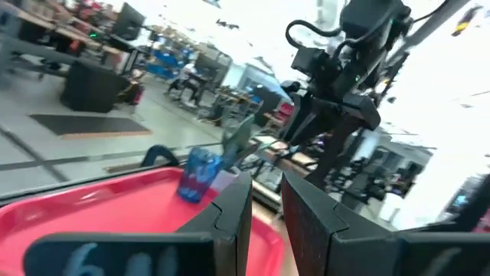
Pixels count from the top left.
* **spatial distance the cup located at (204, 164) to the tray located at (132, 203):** 6.6 inches.
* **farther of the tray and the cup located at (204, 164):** The cup.
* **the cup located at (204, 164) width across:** 2.7 inches.
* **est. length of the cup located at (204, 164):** 4.9 inches.
